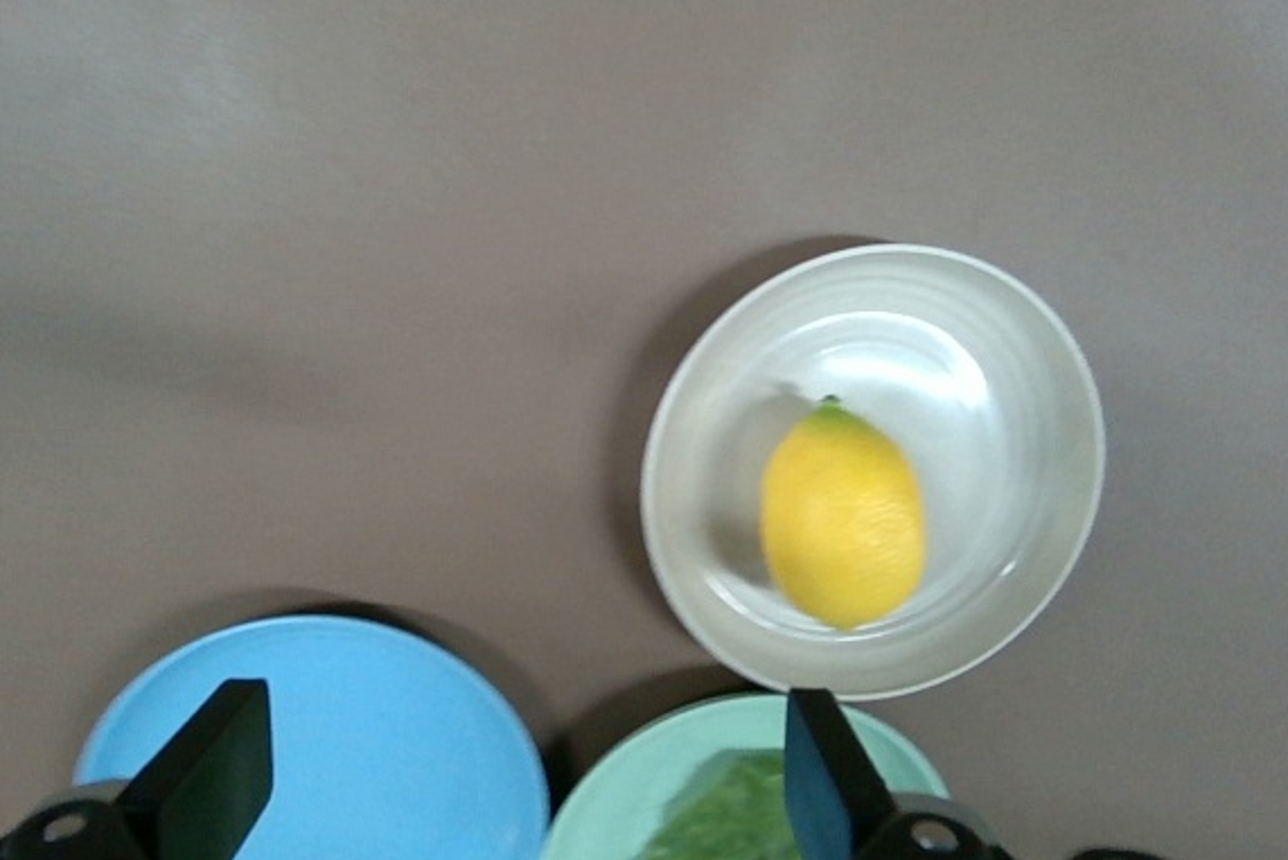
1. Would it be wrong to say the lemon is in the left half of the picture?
Yes.
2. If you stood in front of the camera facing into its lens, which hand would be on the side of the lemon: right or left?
Left.
